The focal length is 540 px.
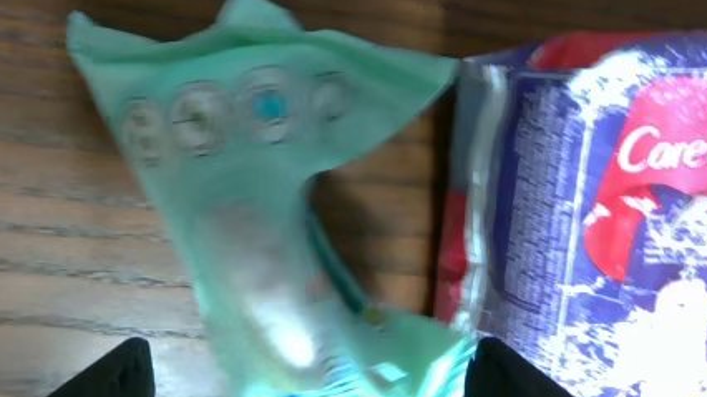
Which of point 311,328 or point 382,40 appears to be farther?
point 382,40

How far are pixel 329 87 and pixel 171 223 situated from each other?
4.3 cm

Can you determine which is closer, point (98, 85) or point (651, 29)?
point (98, 85)

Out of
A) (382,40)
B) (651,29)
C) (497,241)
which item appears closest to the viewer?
(497,241)

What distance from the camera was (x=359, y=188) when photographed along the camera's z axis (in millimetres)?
156

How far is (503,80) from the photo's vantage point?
4.84 inches

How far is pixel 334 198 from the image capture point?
6.07 inches

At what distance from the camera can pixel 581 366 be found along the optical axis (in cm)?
12.2

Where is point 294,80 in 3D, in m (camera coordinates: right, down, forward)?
(-0.012, -0.023, 0.105)

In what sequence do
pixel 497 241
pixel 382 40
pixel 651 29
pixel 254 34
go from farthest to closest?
1. pixel 651 29
2. pixel 382 40
3. pixel 497 241
4. pixel 254 34

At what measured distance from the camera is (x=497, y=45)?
162 millimetres

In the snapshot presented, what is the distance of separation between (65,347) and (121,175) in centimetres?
4.8

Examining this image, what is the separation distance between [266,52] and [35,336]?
0.096 metres

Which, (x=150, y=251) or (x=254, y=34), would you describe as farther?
(x=150, y=251)

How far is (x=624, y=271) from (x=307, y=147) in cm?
7.0

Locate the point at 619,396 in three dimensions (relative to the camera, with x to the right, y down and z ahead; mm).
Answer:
(58, 43, 125)

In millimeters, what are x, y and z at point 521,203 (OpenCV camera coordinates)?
(36, 1, 120)

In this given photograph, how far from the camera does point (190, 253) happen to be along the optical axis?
10.9 cm

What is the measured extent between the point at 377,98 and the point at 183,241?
5.0cm

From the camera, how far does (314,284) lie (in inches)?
4.43

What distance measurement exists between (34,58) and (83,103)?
0.015 metres

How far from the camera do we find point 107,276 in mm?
136

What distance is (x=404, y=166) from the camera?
0.160 metres
